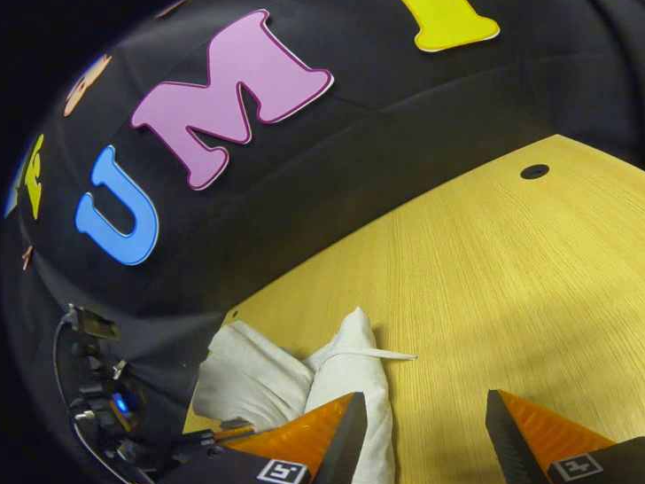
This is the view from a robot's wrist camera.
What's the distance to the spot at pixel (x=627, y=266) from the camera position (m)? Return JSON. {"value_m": 0.159}
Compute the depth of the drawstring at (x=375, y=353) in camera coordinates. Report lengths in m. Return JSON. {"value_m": 0.304}
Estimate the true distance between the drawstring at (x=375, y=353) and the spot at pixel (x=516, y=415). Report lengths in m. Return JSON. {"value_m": 0.232}
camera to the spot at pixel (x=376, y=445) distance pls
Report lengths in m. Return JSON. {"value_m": 0.204}
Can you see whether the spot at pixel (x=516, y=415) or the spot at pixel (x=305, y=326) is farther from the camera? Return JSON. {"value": "spot at pixel (x=305, y=326)"}
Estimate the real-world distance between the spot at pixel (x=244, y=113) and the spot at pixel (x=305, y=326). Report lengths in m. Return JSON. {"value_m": 0.485}
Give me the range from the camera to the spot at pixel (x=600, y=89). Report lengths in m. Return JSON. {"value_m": 0.337}
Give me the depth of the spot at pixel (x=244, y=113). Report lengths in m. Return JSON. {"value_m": 0.503}
